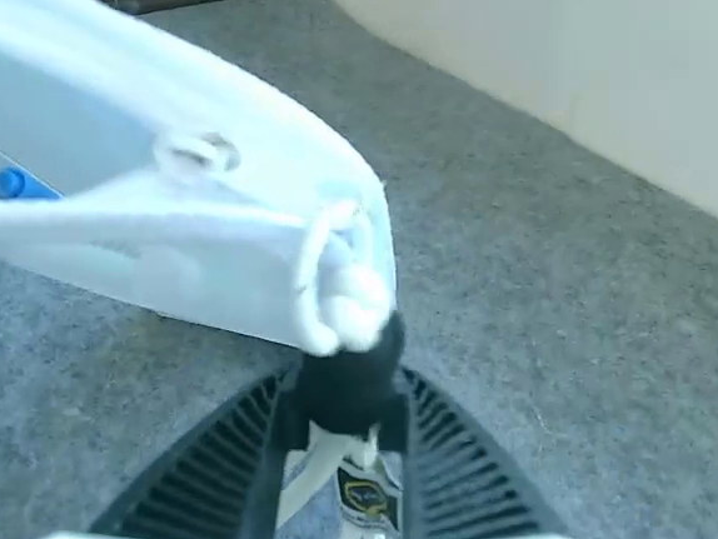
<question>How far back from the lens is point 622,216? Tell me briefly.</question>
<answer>It's about 39.0 cm away.</answer>
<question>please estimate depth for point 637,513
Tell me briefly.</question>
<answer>Somewhere near 23.5 cm.</answer>
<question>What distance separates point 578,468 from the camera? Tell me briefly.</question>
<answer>Approximately 24.8 cm.</answer>
